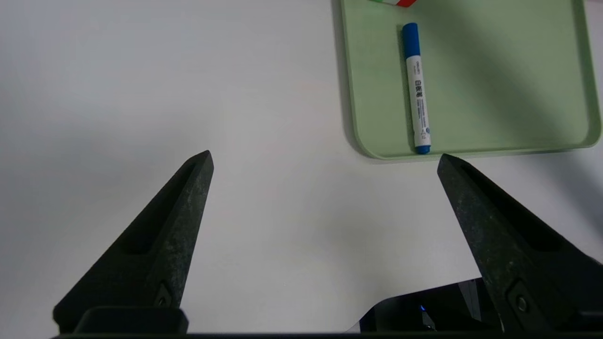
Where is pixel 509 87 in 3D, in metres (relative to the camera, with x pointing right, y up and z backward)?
(0.268, 0.107, -0.386)

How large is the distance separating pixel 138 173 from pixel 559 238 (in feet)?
0.883

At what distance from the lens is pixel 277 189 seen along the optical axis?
0.941 feet

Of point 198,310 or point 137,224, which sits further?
point 198,310

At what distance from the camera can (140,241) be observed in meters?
0.079

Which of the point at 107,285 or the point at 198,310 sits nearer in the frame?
the point at 107,285

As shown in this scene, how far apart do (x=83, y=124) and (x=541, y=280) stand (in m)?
0.298

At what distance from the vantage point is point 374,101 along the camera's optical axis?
12.77 inches

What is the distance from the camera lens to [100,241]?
0.790 feet

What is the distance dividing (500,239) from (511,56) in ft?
1.356

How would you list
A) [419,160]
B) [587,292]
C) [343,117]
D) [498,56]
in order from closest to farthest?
[587,292] → [343,117] → [419,160] → [498,56]

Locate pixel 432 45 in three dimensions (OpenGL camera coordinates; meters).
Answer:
(0.155, 0.149, -0.356)

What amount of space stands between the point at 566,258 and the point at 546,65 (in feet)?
1.523

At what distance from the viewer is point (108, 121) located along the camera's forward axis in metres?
0.250

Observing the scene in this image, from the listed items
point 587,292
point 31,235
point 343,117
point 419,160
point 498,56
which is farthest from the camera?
point 498,56

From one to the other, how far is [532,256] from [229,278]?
23.9 centimetres

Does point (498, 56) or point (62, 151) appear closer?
point (62, 151)

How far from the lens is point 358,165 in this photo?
1.030ft

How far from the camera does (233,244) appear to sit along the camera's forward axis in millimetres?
270

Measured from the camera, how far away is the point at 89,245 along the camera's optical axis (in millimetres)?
238

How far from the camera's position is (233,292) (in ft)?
0.876

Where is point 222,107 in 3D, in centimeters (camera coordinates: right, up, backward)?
(-7.2, 5.9, -27.9)

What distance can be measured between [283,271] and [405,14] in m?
0.314
